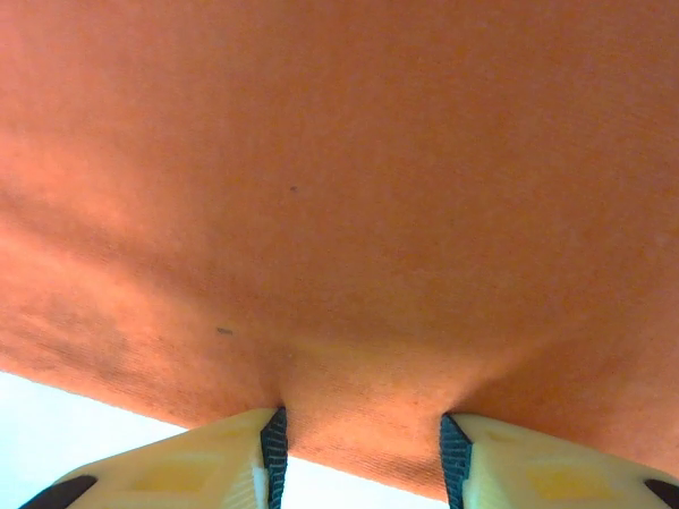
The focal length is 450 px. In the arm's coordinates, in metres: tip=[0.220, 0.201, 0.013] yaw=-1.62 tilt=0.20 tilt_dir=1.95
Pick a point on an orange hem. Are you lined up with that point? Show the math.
Orange hem: pixel (365, 463)
Going straight down, the gripper lands at: (367, 431)
Gap right in the picture: about 0.000 m
Gap up in the picture: about -0.008 m
Picture right, in the arm's axes = (cos(yaw), sin(yaw)) = (cos(-1.62), sin(-1.62)) = (-0.049, -0.999)
Picture up, in the arm's axes = (-sin(yaw), cos(yaw)) = (0.999, -0.049)
Move = gap right * picture right + gap up * picture up = 0.000 * (-0.049, -0.999) + (-0.008) * (0.999, -0.049) = (-0.008, 0.000) m
Goal = tip + move = (0.220, 0.201) + (-0.008, 0.000) = (0.212, 0.201) m
Length of the move = sqrt((-0.008)^2 + 0.000^2) = 0.008 m
Lined up (within 0.02 m)? 0.008 < 0.02, so yes
